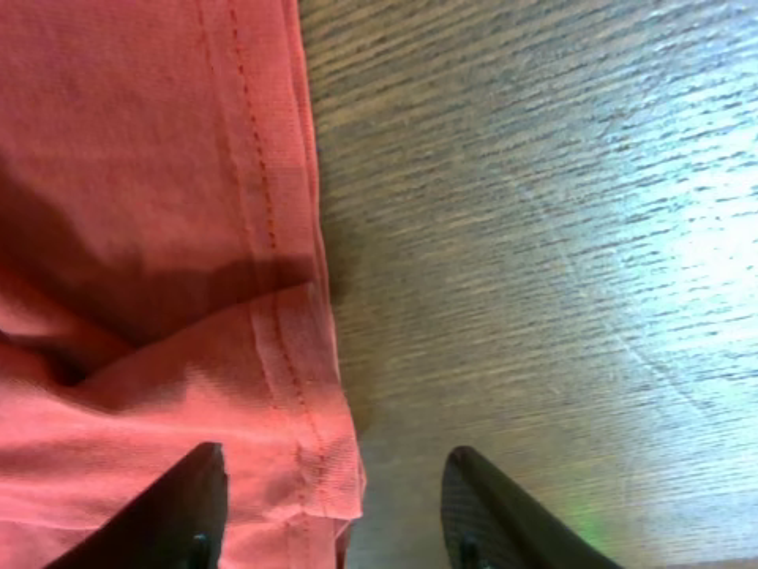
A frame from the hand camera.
tcp to the shirt located at (70, 237) along the approach axis, how far
Around 41 millimetres
Could you work out how far sideways the hand must move to line up with the shirt located at (70, 237)?
62 millimetres left
Give the vertical distance between the gripper's pointing direction and the shirt located at (70, 237) in the hand-mounted camera view.
31 millimetres up
